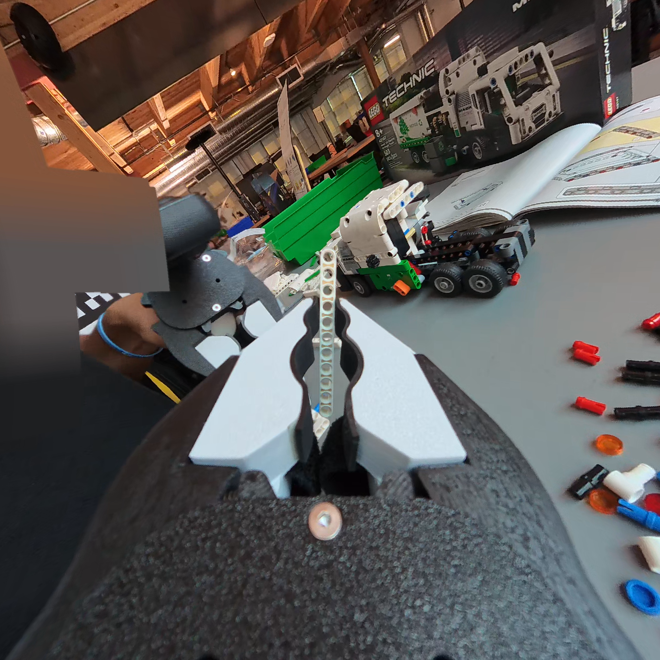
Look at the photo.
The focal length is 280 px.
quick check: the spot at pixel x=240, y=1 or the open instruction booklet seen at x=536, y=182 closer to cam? open instruction booklet seen at x=536, y=182
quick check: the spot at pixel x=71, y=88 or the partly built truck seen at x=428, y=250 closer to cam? partly built truck seen at x=428, y=250
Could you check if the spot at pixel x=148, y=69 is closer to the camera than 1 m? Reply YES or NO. NO
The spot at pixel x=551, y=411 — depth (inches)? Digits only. 6
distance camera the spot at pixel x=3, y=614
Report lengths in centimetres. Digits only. 14
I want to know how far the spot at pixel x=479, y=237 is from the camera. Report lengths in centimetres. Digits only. 24
